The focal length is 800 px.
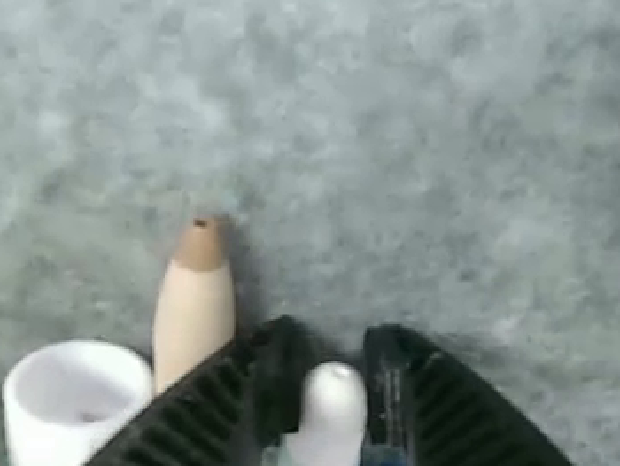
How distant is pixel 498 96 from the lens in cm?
9.5

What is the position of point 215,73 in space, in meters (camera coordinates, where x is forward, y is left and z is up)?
(0.099, 0.011, 0.019)

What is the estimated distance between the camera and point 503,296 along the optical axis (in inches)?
4.30

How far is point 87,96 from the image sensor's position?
103 millimetres

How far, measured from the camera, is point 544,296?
10.8cm

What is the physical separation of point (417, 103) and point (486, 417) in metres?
0.042

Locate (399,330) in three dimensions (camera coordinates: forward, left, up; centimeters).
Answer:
(11.5, -1.3, -1.4)

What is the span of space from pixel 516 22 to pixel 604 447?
0.069 metres

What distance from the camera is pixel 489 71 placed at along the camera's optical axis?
0.093 m

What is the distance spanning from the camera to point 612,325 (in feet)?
0.358

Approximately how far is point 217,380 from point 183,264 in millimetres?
16

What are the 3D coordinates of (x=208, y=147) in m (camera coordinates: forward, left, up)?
(0.104, 0.013, 0.011)

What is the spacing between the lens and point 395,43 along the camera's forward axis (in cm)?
9.3

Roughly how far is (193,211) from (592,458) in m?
0.072

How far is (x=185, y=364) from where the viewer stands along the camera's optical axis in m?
0.117

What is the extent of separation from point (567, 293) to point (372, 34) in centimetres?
4.4

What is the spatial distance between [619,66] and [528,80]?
10 mm

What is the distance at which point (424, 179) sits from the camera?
10.2cm
